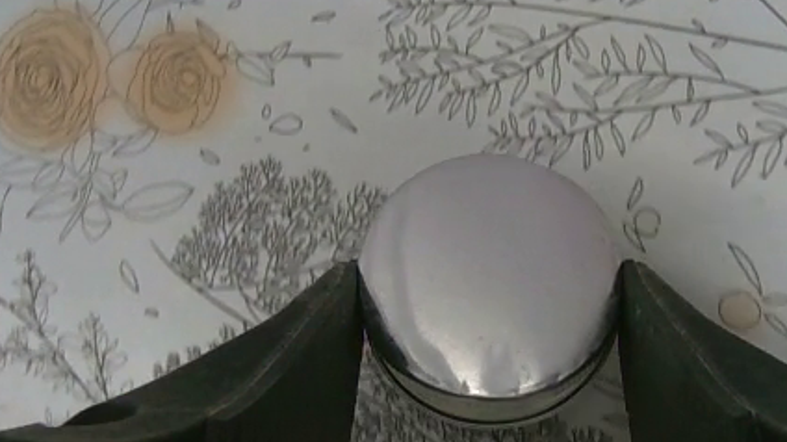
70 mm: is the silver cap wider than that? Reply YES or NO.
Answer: NO
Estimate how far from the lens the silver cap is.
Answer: 140 mm
